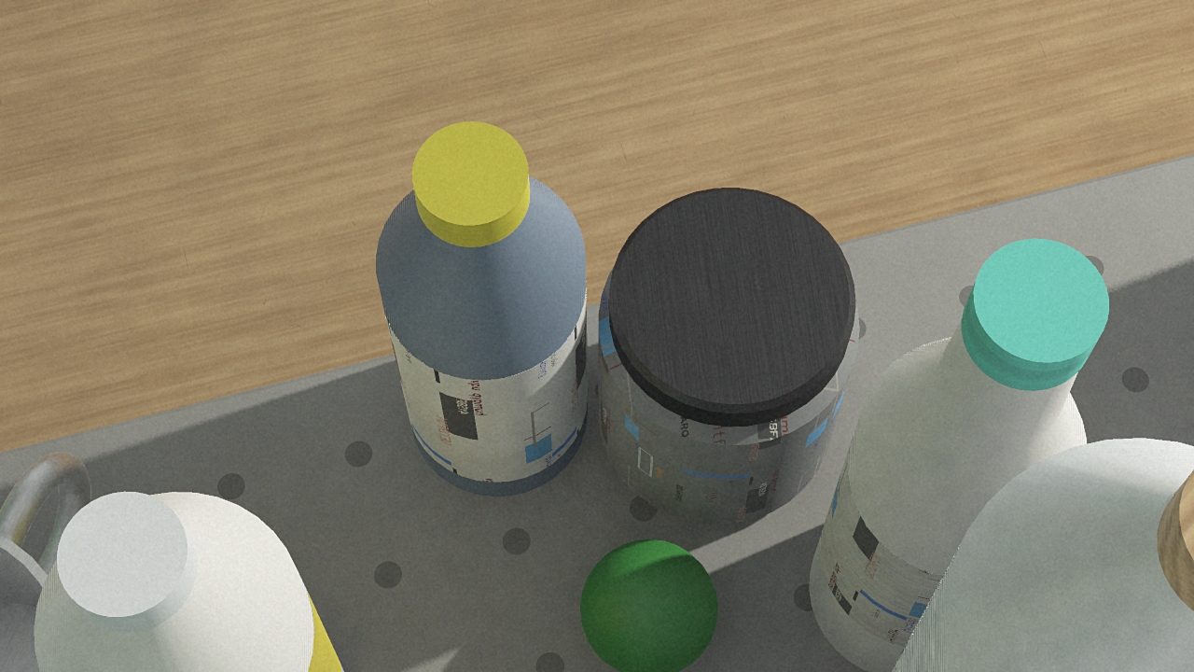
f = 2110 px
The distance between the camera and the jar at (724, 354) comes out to 60.3 cm.
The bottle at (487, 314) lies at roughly 57.1 cm from the camera.
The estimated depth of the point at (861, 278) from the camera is 72.3 cm.
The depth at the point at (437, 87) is 163.8 cm.
